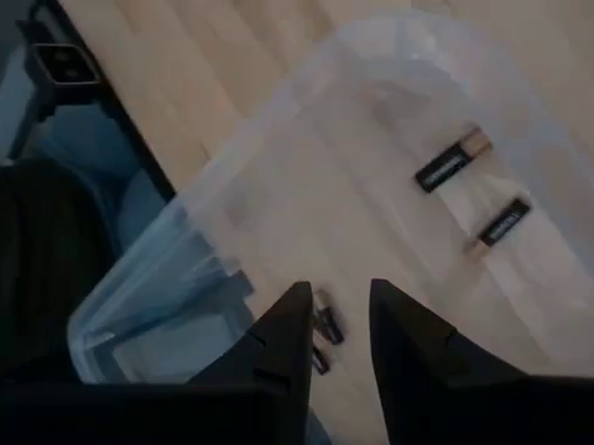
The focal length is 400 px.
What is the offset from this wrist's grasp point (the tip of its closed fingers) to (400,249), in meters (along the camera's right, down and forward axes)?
(0.058, -0.002, 0.154)

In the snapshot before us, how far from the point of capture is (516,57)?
204mm

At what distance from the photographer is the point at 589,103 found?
193mm

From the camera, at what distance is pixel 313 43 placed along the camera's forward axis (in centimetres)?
25.8

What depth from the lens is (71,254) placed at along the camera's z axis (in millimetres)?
595

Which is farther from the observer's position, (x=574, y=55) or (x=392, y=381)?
(x=574, y=55)

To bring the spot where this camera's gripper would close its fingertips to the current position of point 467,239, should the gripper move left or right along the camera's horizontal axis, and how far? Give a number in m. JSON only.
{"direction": "right", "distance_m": 0.091}

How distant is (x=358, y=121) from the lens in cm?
25.6

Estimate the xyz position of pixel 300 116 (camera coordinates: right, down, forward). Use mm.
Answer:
(1, -29, 110)

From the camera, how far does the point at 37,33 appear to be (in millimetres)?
357

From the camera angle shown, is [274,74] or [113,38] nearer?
[274,74]

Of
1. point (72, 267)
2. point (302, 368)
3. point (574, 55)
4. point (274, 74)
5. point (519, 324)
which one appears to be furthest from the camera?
point (72, 267)

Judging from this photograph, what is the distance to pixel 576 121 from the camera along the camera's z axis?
0.20 m

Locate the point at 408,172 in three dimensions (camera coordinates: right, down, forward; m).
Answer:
(0.069, -0.031, 0.248)

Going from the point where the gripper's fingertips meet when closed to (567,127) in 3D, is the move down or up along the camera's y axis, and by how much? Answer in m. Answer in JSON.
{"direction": "up", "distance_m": 0.066}

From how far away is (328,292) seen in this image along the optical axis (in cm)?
30.2

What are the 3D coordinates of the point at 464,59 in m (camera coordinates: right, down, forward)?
(0.036, -0.035, 0.087)

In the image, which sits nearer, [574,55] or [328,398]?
[574,55]

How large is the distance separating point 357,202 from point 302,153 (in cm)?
5.2

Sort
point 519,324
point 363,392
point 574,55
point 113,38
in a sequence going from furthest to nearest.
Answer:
point 113,38 > point 363,392 > point 519,324 > point 574,55

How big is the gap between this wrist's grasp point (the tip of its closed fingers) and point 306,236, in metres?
0.19

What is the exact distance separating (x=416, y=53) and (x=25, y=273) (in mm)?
604

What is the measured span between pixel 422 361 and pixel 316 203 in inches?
8.85

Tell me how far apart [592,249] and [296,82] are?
0.19 metres

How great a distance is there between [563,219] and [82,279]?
0.61m

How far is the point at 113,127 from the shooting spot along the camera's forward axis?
667mm

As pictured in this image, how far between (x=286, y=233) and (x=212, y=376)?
0.25 m
